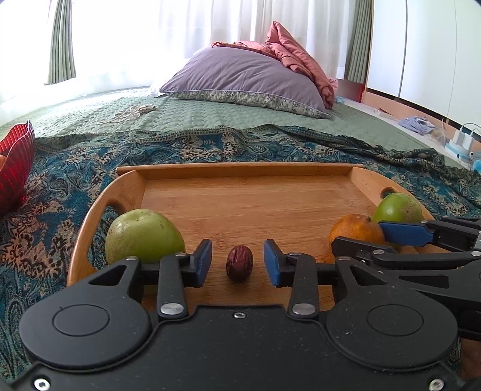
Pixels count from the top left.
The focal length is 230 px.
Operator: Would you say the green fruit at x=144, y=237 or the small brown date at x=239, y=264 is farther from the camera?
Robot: the small brown date
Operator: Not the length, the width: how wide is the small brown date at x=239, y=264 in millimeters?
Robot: 20mm
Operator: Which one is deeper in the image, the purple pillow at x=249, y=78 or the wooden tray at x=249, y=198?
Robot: the purple pillow
